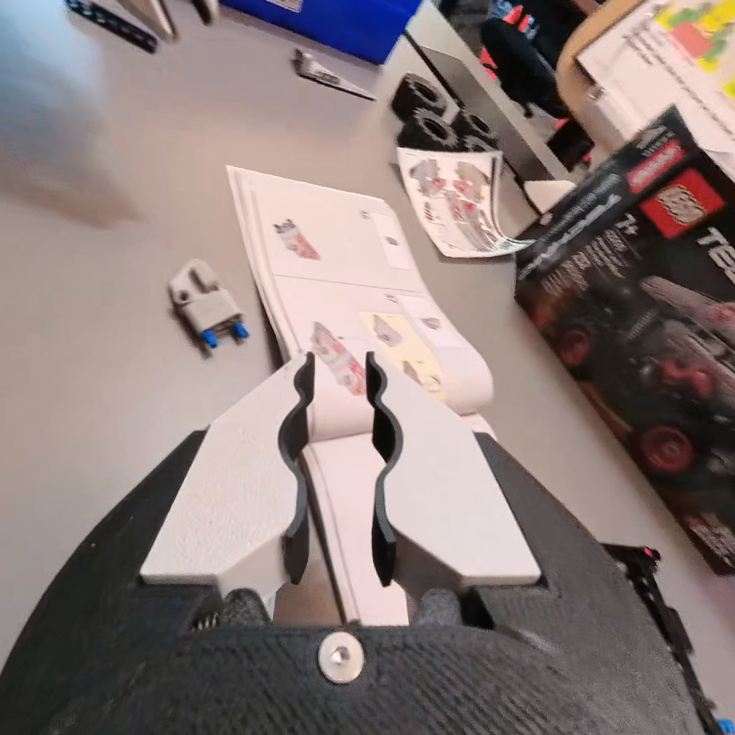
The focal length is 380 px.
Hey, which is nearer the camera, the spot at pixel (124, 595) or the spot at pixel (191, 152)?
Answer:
Closer: the spot at pixel (124, 595)
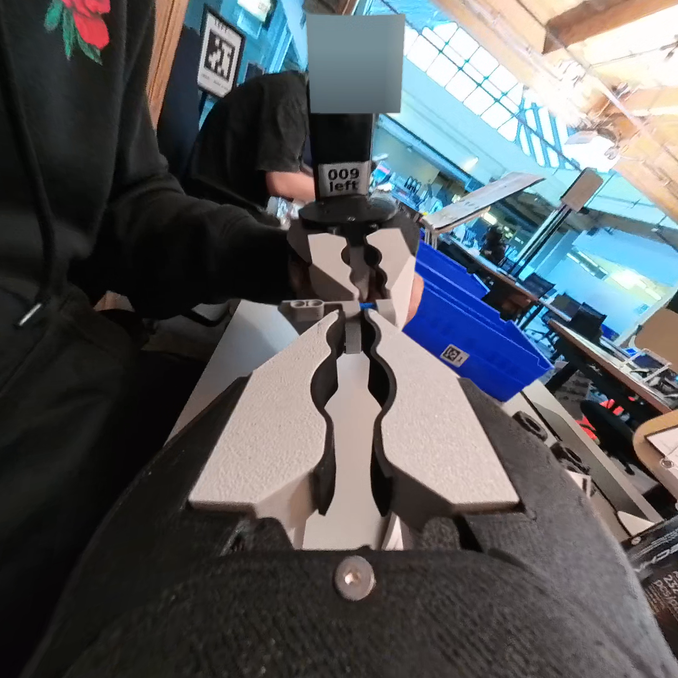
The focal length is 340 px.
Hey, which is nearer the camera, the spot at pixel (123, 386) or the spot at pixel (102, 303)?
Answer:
Closer: the spot at pixel (123, 386)
